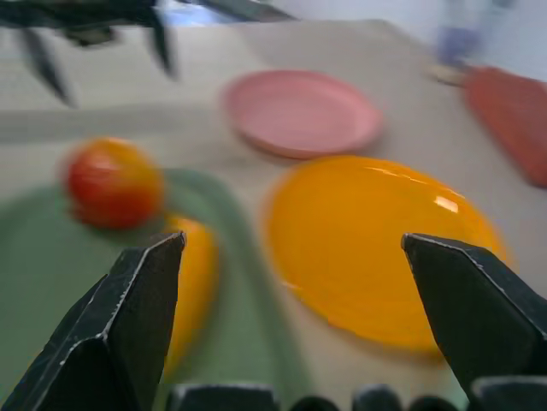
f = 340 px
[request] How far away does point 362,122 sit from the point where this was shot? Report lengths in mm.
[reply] Around 426 mm.
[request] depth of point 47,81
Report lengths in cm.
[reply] Depth: 25.8 cm.
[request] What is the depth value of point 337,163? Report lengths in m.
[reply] Estimated at 0.344 m.
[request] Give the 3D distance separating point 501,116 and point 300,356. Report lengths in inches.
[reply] It comes to 16.8 in.
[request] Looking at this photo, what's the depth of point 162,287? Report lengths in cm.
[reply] Around 8.2 cm.
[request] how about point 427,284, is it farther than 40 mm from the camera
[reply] yep
